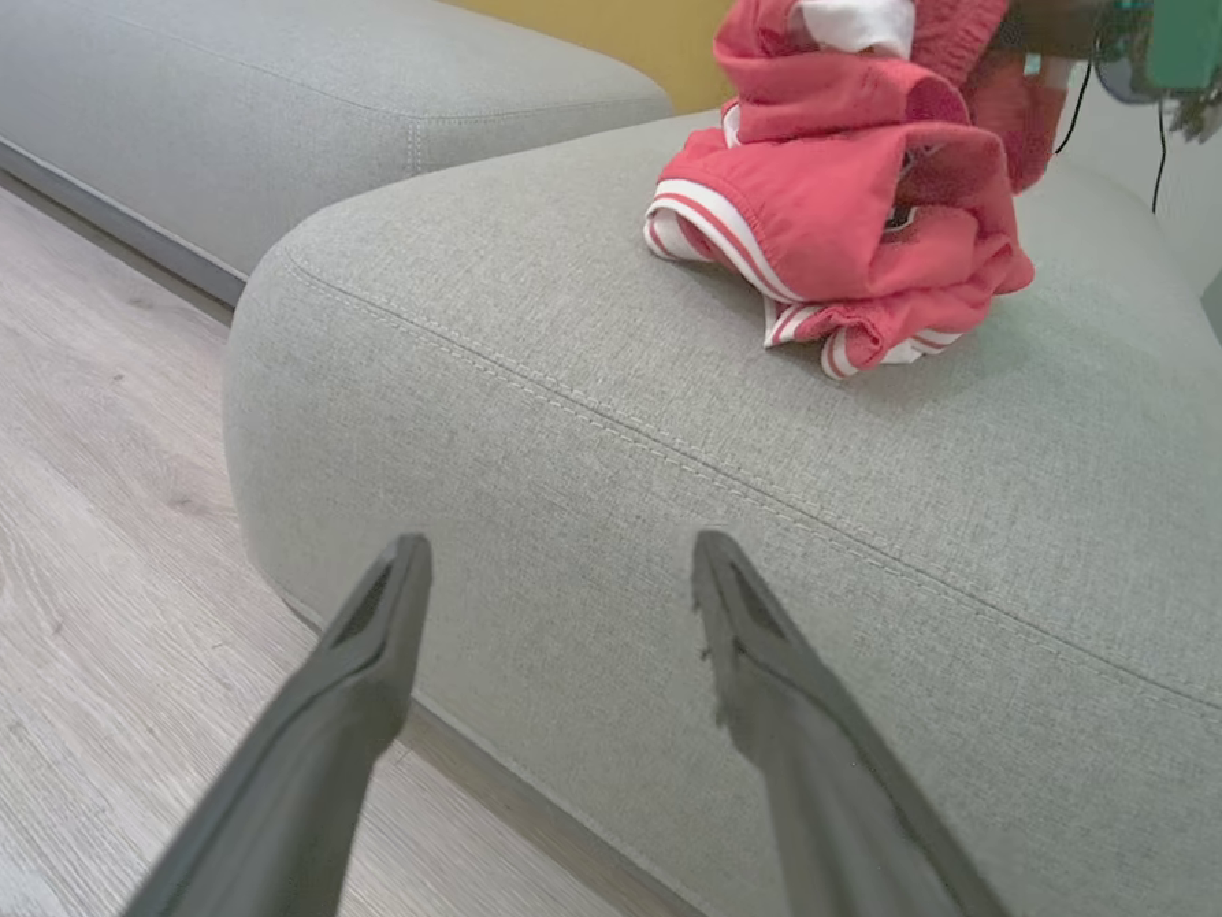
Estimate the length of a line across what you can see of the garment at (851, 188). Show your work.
Real size ≈ 14.7 cm
Edges: (657, 188), (1011, 188)
Apparent size = 1011 − 657 = 354 px
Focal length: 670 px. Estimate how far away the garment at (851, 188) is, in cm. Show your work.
Depth = focal length × real size / apparent size = 670 × 14.7 / 354 = 27.8 cm
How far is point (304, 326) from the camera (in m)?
0.339
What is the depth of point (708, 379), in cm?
28.4
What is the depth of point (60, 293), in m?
0.890
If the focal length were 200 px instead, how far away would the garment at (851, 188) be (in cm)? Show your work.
Depth = focal length × real size / apparent size = 200 × 14.7 / 354 = 8.3 cm
